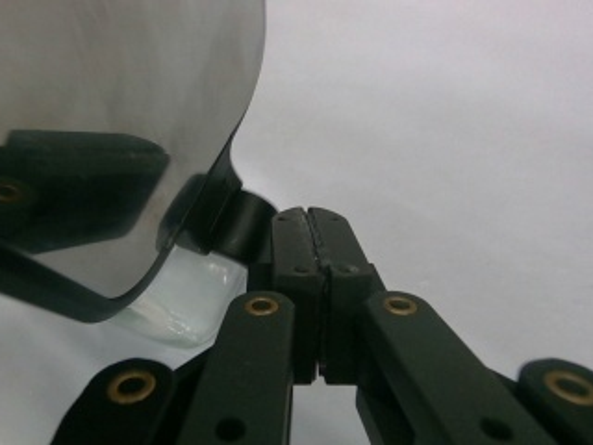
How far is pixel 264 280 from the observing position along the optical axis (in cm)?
8.5

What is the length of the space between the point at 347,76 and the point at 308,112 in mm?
30

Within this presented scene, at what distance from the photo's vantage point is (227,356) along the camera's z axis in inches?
2.19

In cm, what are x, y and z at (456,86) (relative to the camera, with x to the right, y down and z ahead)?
(7.7, -6.6, 19.9)

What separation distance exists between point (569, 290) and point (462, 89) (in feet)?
0.335

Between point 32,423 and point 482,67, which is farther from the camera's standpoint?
point 482,67

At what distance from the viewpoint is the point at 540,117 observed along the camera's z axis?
183mm

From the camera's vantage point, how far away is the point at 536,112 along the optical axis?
7.26 inches

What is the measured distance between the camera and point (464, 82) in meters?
0.199

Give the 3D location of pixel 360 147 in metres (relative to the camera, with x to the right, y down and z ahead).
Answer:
(0.030, -0.036, 0.193)

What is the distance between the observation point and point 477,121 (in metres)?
0.188

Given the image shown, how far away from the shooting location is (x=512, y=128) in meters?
0.183

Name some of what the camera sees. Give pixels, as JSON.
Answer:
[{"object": "small clear container", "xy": [180, 303]}]

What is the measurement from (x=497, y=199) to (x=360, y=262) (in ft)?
0.376

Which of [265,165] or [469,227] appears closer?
[469,227]

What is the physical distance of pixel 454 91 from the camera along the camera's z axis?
0.198 metres

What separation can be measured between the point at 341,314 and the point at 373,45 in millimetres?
188

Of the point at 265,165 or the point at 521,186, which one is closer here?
the point at 521,186
